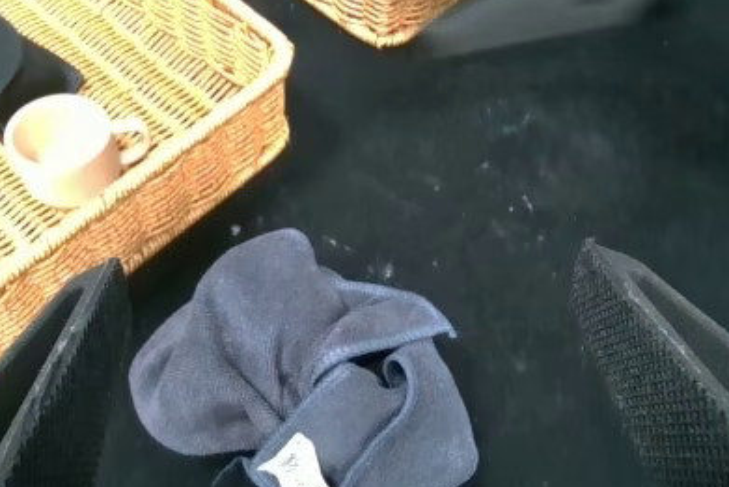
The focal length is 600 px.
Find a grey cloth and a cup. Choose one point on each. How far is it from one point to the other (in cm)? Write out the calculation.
Grey cloth: pixel (295, 353), depth ≈ 25.9 cm
Cup: pixel (66, 157), depth ≈ 34.0 cm
Offset in the image plane ≈ 16.6 cm
Depth offset = 34.0 - 25.9 = 8.1 cm
Straight-line distance = √(offset in the image plane² + depth offset²) = √(16.6² + 8.1²) = 18.5 cm
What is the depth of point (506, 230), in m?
0.358
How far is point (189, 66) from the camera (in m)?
0.405
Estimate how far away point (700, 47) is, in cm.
42.8
